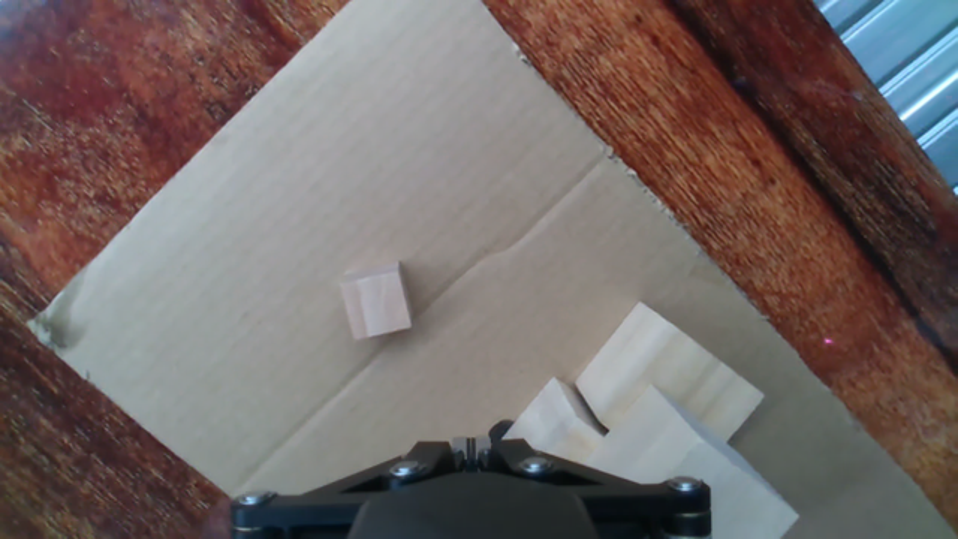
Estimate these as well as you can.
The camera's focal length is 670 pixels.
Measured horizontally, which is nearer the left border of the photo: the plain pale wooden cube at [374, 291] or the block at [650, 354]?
The plain pale wooden cube
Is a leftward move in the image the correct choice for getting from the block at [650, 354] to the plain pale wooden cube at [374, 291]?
Yes
